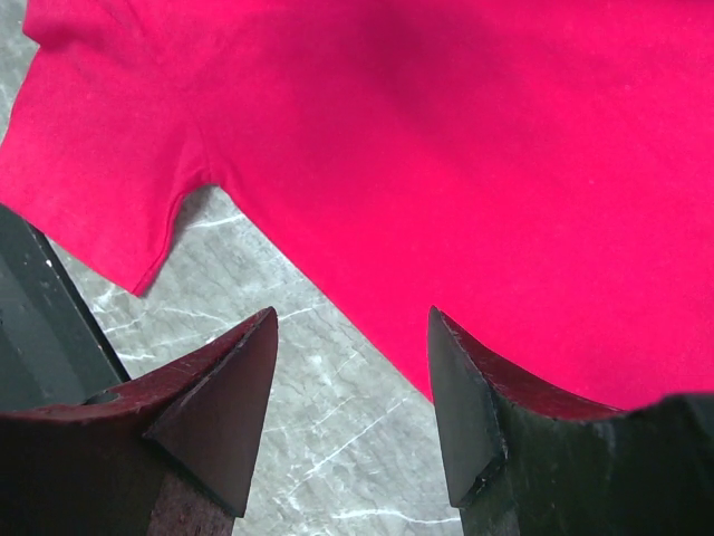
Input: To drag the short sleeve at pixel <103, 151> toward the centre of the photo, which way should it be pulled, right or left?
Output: right
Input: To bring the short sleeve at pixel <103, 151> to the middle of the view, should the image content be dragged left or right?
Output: right
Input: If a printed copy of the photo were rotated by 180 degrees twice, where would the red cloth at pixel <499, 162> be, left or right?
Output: right
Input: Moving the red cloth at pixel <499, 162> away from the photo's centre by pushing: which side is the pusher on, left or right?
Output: left
